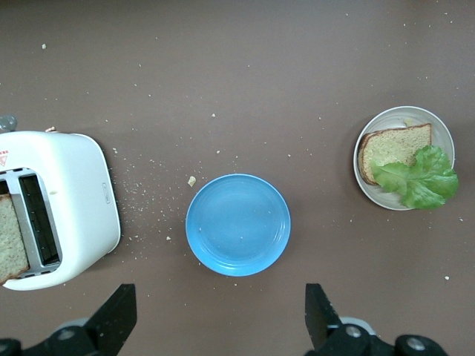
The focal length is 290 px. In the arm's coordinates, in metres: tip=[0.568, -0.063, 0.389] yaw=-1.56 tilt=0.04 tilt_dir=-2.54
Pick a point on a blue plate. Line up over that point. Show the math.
Blue plate: pixel (238, 216)
Going straight down, the gripper lands at: (229, 188)
Error right in the image: about 0.016 m
Error up in the image: about -0.056 m
Image right, in the arm's axes = (cos(yaw), sin(yaw)) = (cos(-1.56), sin(-1.56)) = (0.011, -1.000)
Image up, in the arm's axes = (-sin(yaw), cos(yaw)) = (1.000, 0.011)
Move = error right * image right + error up * image up = 0.016 * (0.011, -1.000) + (-0.056) * (1.000, 0.011) = (-0.056, -0.017) m
New position = tip + move = (0.568, -0.063) + (-0.056, -0.017) = (0.512, -0.080) m
Distance to move = sqrt((-0.056)^2 + (-0.017)^2) = 0.059 m
Lined up already (within 0.02 m)? 0.059 >= 0.02, so no
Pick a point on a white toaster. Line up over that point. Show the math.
White toaster: pixel (55, 173)
Going straight down, the gripper lands at: (229, 188)
Error right in the image: about -0.232 m
Error up in the image: about 0.049 m
Image right, in the arm's axes = (cos(yaw), sin(yaw)) = (cos(-1.56), sin(-1.56)) = (0.011, -1.000)
Image up, in the arm's axes = (-sin(yaw), cos(yaw)) = (1.000, 0.011)
Move = error right * image right + error up * image up = -0.232 * (0.011, -1.000) + 0.049 * (1.000, 0.011) = (0.046, 0.233) m
New position = tip + move = (0.568, -0.063) + (0.046, 0.233) = (0.614, 0.170) m
Distance to move = sqrt(0.046^2 + 0.233^2) = 0.237 m
Lined up already (within 0.02 m)? 0.237 >= 0.02, so no
